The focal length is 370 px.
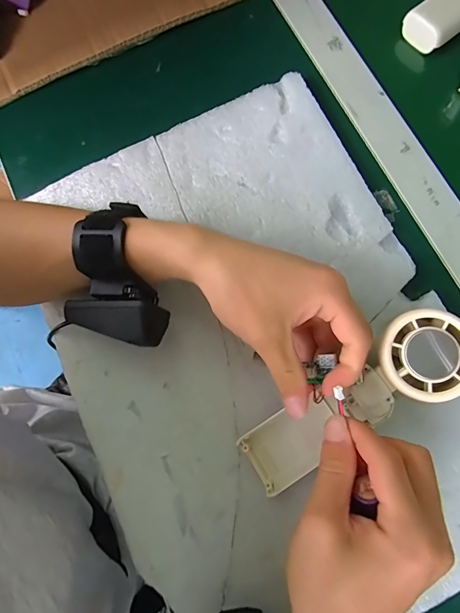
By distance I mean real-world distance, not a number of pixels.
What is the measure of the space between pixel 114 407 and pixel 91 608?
127 mm

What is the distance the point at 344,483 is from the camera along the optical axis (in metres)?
0.195

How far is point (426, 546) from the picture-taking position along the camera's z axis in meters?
0.165

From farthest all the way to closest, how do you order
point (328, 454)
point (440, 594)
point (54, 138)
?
point (54, 138) > point (440, 594) > point (328, 454)

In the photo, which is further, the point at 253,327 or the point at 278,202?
the point at 278,202

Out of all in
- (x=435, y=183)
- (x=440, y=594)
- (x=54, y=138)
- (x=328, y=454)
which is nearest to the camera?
(x=328, y=454)

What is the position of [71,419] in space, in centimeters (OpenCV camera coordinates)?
(-17.1, 12.3, 42.5)

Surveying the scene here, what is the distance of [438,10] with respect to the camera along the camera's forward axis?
310 millimetres

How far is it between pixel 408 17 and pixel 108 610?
535 millimetres

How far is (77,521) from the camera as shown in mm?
277

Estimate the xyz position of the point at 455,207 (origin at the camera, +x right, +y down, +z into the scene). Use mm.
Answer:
(188, -82, 290)

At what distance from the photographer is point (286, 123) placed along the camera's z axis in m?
0.311

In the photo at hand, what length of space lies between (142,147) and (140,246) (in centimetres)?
14.2

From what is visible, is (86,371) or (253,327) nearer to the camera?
(253,327)

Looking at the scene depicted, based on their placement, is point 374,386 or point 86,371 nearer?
point 374,386

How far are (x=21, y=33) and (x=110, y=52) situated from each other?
0.087m

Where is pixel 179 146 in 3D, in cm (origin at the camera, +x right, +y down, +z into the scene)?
(-4.3, -14.0, 32.0)

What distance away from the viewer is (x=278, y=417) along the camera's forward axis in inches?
10.44

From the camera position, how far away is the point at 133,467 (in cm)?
27.7

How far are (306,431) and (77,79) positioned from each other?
377 millimetres

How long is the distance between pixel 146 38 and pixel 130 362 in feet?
1.000

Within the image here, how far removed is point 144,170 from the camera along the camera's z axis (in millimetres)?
316

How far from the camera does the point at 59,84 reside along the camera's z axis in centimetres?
35.7
